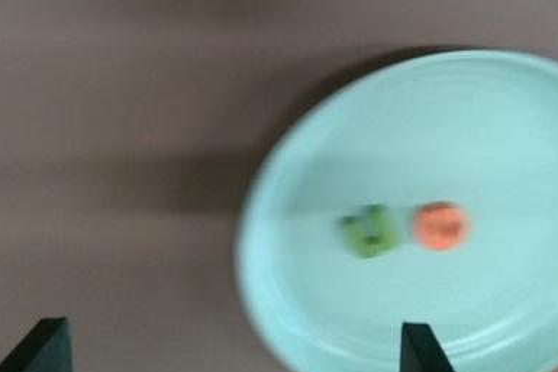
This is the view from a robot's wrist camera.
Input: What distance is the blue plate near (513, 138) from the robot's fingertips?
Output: 17.5 centimeters
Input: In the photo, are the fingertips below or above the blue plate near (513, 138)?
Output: below
